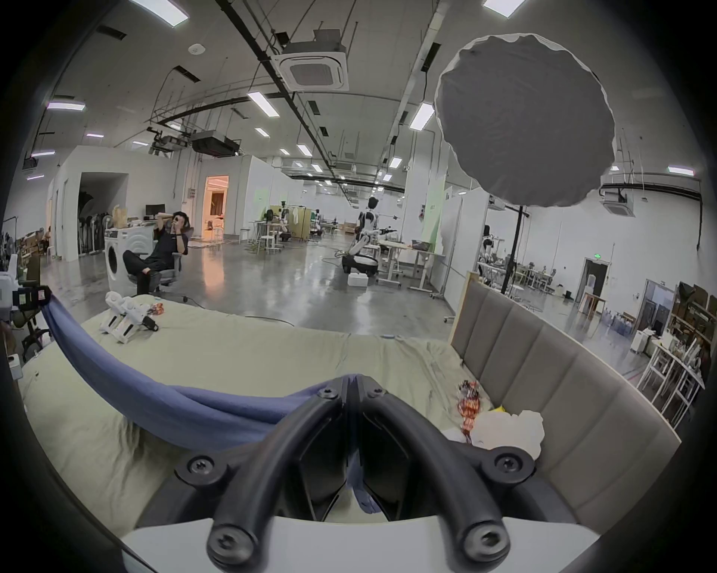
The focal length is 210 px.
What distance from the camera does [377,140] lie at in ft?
19.600

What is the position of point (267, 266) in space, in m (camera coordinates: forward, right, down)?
(3.863, -1.779, -0.407)

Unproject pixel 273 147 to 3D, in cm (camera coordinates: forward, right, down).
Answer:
(602.3, -299.3, -488.5)

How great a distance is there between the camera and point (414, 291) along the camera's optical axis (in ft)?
11.966

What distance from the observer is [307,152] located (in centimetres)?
623.4

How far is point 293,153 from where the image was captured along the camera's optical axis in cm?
629.6

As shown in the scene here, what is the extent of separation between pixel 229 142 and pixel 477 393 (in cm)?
787.1

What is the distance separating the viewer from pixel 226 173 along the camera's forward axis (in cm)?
537.9

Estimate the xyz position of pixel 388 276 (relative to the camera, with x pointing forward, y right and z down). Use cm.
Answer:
(387.9, 53.8, -18.7)

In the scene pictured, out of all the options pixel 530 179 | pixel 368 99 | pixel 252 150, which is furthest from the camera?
pixel 252 150

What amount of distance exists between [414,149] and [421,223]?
217.6cm

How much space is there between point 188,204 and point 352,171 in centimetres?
583.2

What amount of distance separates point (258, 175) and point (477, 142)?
22.645ft

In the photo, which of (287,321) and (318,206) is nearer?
(287,321)

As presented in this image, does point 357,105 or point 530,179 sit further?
point 357,105

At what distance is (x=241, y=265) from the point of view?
3.731 metres

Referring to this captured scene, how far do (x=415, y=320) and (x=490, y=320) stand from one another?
1.786 metres

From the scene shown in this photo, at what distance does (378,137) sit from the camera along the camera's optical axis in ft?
19.071

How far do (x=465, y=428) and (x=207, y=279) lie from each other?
3.465 metres

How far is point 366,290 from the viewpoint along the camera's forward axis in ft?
10.910

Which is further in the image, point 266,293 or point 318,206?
point 318,206

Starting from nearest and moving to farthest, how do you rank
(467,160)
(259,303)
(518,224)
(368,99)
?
(467,160) → (518,224) → (259,303) → (368,99)

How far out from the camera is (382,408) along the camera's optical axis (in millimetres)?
71
